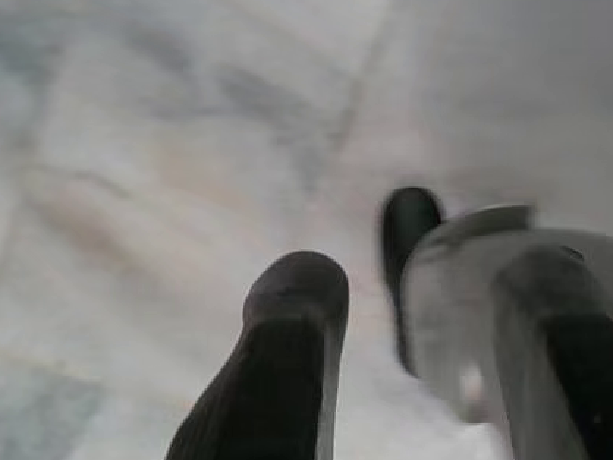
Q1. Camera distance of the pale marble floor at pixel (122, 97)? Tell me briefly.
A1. Close to 58.8cm.

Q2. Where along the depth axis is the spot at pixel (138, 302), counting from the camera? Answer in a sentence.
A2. I'd estimate 59.7cm.

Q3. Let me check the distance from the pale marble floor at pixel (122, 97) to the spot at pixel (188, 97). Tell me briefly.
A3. Around 6.2cm, point to point.

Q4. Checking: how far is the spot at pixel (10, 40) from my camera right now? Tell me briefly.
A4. Depth: 59.6cm.

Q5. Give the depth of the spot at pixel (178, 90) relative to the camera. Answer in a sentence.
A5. The camera is 58.2cm from the spot at pixel (178, 90).

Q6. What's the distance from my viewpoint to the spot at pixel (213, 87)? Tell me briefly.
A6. Approximately 57.9cm.

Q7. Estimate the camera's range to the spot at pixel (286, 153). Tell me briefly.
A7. Close to 57.5cm.

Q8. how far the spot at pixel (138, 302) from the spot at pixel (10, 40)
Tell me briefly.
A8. approx 27.1cm

